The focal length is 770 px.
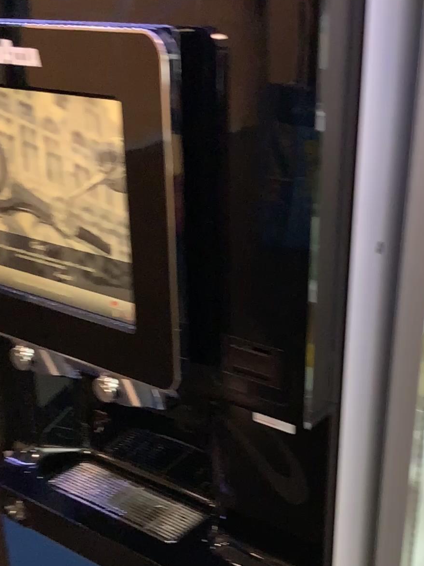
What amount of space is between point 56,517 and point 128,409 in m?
0.27

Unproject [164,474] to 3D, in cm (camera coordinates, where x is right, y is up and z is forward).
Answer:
(-7, -29, 114)

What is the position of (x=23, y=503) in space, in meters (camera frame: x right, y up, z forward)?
(-0.33, -0.38, 1.34)

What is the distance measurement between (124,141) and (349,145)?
248mm

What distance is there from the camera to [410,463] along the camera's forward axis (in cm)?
103

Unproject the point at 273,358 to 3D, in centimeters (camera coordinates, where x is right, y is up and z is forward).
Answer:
(7, -9, 91)

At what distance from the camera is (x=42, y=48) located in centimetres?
94

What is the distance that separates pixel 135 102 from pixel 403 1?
1.02 ft

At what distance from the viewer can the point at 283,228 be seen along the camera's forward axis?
0.85m

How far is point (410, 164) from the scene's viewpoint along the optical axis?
89cm

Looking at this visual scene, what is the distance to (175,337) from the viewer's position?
0.96m

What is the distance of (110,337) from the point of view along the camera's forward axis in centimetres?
98

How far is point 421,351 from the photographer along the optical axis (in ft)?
3.33

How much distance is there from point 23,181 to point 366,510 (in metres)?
0.65

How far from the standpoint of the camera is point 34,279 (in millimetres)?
1076

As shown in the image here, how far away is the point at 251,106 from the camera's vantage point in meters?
0.81

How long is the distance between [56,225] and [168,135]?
22cm
